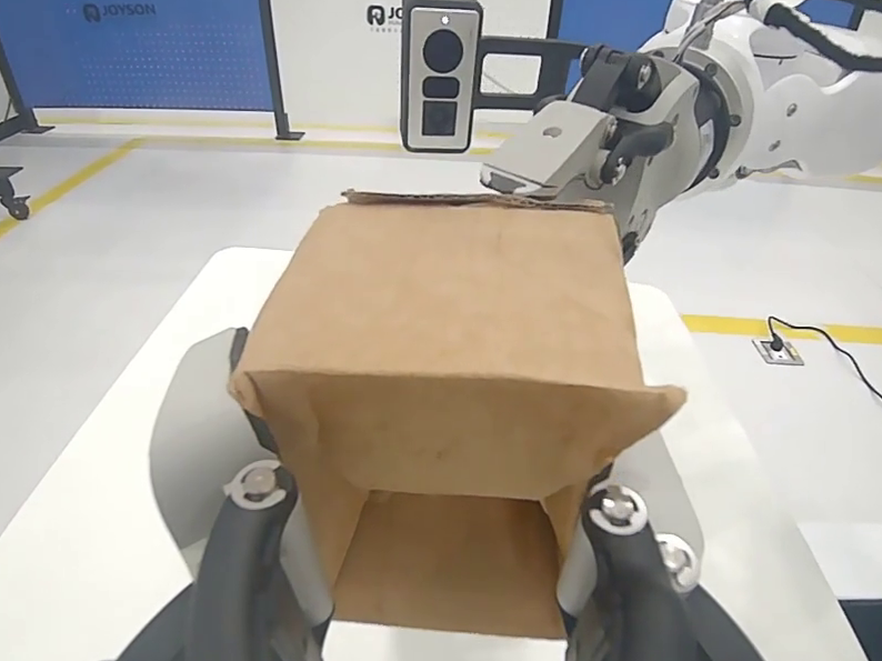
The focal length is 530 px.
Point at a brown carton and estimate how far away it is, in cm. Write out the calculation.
Location: (442, 373)
Endpoints: (232, 392), (656, 428)
Span in pixels = √((656 - 232)² + (428 - 392)²) = 426 px
Physical span ≈ 7.3 cm
Distance = focal length × physical span / span in pixels = 530 × 7.3 / 426 = 9.1 cm
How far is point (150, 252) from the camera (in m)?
1.919
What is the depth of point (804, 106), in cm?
27.4
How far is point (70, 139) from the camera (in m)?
2.868
